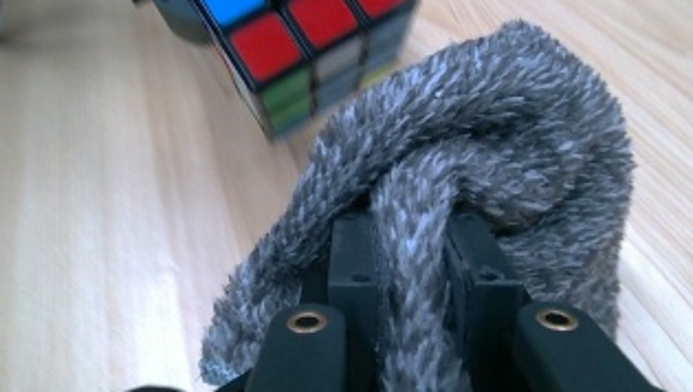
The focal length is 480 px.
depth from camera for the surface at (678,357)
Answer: around 15.6 cm
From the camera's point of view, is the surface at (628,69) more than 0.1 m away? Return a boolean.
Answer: true
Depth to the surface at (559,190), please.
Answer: around 10.4 cm
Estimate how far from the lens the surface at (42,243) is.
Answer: around 20.4 cm
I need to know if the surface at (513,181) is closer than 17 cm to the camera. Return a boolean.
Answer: true
